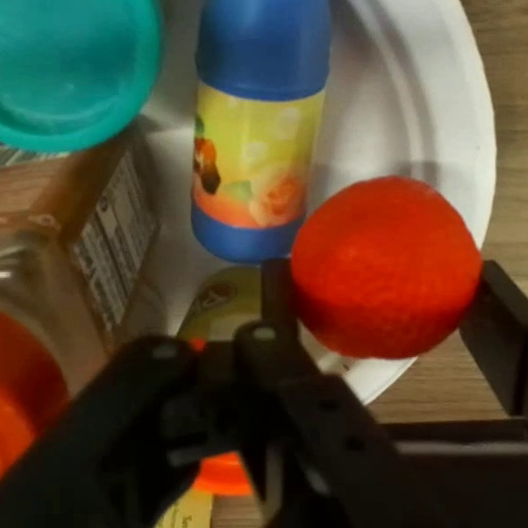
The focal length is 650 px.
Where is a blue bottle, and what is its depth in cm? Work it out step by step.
Location: (265, 33)
Edge pixels: (197, 70), (328, 77)
Size in the image = √((328 − 197)² + (77 − 70)²) = 131 px
Real size ≈ 3.1 cm
Depth = focal length × real size ÷ size in the image = 650 × 3.1 ÷ 131 = 15.4 cm
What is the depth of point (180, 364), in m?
0.114
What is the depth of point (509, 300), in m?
0.143
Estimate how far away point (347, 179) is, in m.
0.201
